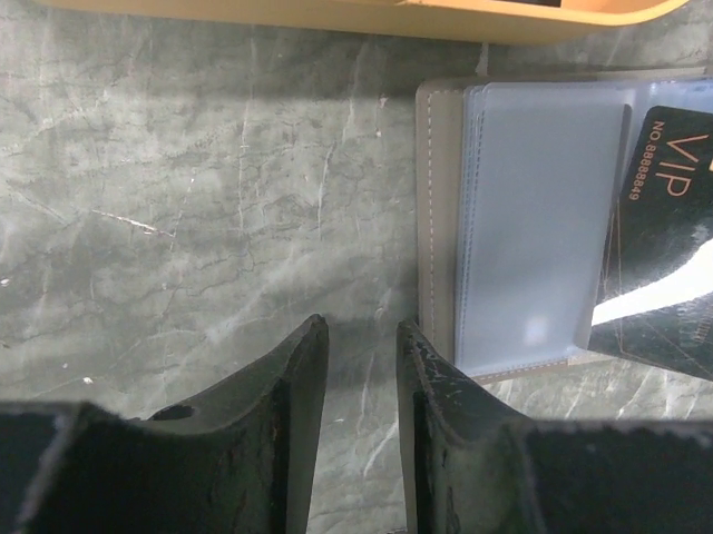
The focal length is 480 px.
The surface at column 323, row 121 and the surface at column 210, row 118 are 31 mm apart.
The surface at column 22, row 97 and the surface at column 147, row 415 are 97 mm apart.
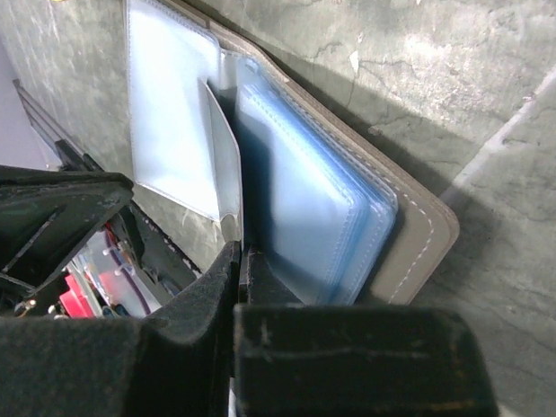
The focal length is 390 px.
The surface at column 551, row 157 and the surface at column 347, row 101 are 48 mm apart.
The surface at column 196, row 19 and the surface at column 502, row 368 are 139 mm apart.
